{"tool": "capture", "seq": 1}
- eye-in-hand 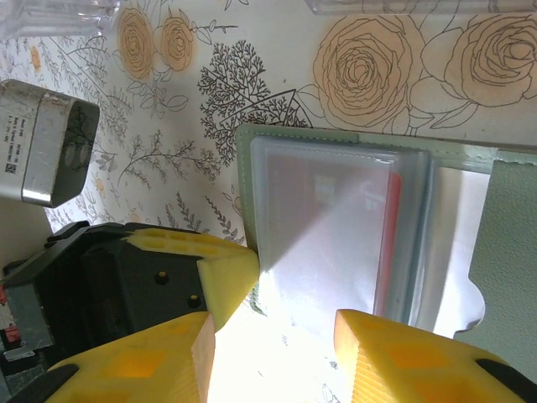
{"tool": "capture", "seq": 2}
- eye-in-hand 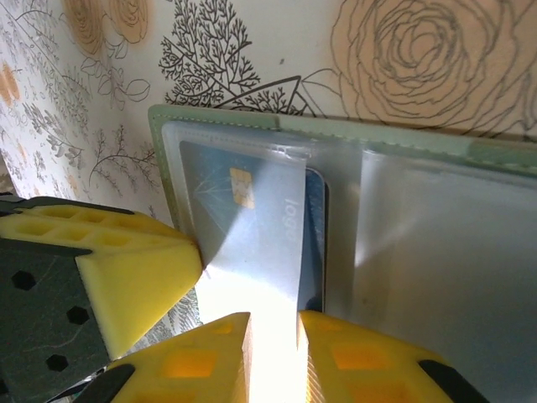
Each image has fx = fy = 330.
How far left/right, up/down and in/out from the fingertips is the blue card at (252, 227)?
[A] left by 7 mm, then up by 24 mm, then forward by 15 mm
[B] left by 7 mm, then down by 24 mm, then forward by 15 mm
A
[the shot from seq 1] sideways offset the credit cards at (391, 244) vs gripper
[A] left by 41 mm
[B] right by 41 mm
B
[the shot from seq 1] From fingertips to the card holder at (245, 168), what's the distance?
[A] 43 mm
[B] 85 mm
B
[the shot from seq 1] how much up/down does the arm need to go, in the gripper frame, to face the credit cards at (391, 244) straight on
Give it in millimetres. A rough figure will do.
up by 10 mm
